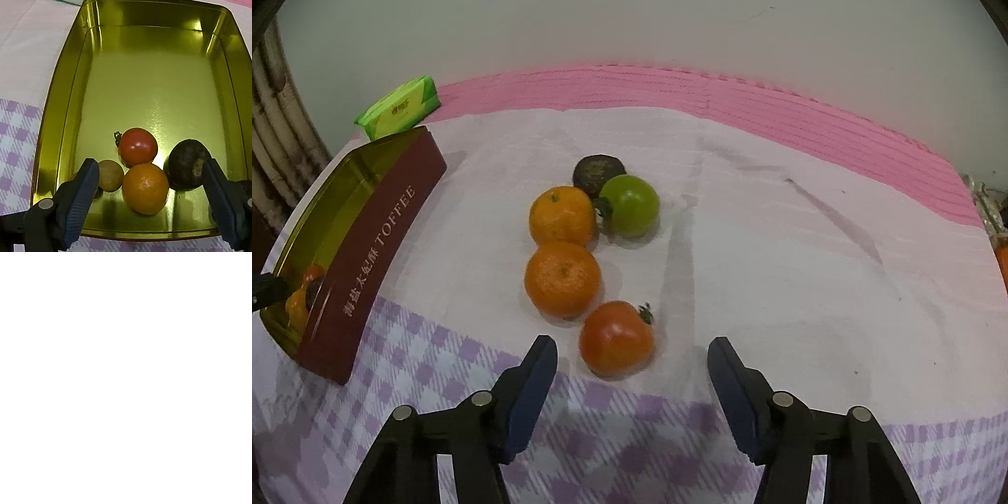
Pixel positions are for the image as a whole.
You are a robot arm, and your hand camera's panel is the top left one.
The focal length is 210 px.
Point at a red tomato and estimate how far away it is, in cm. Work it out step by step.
Pixel: (138, 151)
Endpoints: (119, 152), (156, 141)
Size in pixels = sqrt((156 - 119)**2 + (152 - 141)**2) = 39 px
True size ~ 3.1 cm
Distance from the camera = focal length * true size / size in pixels = 210 * 3.1 / 39 = 16.7 cm
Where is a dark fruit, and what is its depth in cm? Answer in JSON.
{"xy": [188, 164], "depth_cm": 15.3}
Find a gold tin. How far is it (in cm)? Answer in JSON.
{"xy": [152, 21], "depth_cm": 25.0}
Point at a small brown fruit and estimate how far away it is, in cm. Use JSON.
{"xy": [110, 176], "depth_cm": 15.3}
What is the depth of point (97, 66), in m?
0.223
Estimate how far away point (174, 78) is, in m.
0.224
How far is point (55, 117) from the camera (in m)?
0.162
